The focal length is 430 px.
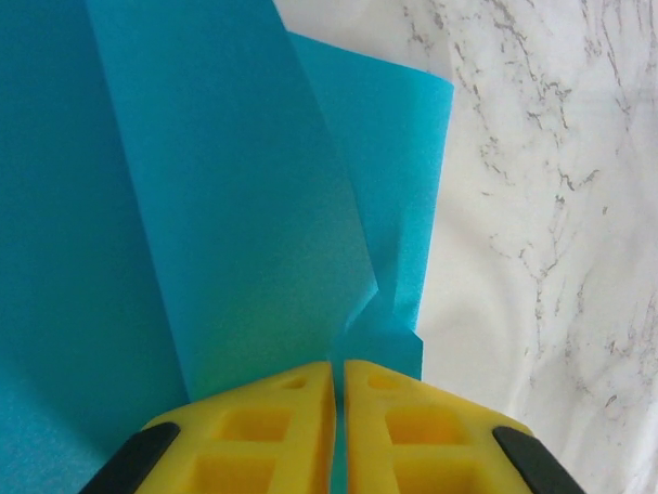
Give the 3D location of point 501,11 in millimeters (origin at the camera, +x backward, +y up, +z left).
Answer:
(-99, 55, -40)

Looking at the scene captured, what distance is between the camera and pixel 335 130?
0.251ft

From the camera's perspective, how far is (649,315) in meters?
0.238

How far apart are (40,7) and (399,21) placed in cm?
5.9

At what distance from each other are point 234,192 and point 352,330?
0.134 feet

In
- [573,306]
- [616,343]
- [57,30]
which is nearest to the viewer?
[57,30]

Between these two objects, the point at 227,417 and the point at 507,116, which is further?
the point at 507,116

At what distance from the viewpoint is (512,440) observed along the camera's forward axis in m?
0.059

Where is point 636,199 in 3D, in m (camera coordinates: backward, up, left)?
(-0.181, 0.020, -0.133)

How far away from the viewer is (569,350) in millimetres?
175

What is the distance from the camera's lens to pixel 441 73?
9.2 centimetres

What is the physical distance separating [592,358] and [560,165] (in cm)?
11.0

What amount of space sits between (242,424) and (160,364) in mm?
17

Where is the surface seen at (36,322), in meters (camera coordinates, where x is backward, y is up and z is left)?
(-0.055, -0.010, 0.038)

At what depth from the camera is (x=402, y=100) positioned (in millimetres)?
84

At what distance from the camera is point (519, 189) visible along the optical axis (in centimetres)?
12.2

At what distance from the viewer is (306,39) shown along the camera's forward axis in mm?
70

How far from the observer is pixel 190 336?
0.069 metres

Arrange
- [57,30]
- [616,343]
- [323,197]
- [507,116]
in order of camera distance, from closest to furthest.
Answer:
[57,30], [323,197], [507,116], [616,343]

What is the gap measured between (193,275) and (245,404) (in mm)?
23

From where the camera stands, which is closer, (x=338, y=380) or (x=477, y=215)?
(x=338, y=380)

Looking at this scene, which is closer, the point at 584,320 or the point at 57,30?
the point at 57,30
